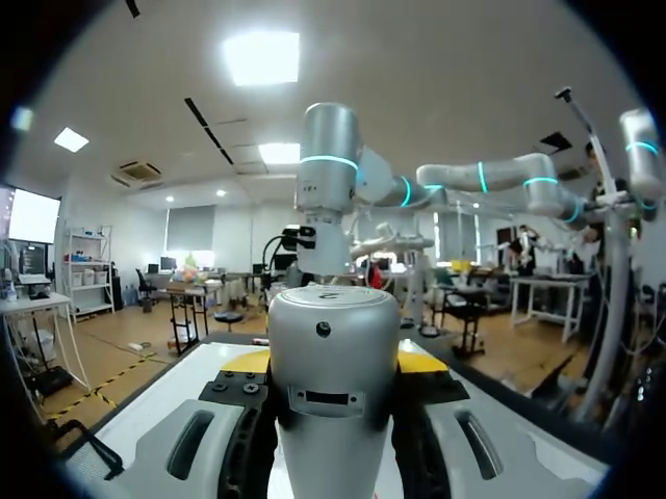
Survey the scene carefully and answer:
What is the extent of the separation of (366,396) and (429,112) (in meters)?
2.74

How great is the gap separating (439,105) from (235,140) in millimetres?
2586

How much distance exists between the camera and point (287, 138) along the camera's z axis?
262.7 centimetres

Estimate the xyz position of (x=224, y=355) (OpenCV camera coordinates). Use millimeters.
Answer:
(-279, 240, 451)

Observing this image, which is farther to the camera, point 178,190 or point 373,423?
point 178,190

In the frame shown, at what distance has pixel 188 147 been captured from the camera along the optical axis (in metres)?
2.31

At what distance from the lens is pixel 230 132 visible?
223.9 centimetres

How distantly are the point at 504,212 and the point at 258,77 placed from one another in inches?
212.95

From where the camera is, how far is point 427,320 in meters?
2.40

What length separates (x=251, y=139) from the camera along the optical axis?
252.5 cm

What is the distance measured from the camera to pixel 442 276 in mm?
2357

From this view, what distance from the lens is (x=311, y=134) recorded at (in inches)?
11.94

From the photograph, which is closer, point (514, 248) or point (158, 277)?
point (514, 248)

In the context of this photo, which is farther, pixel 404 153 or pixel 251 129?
pixel 404 153

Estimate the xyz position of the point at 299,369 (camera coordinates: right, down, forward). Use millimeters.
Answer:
(-13, 39, 68)

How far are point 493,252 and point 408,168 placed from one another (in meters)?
2.87

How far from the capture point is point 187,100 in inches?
55.13

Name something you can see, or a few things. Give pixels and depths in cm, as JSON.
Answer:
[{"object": "probe", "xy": [333, 416], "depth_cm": 6.5}]
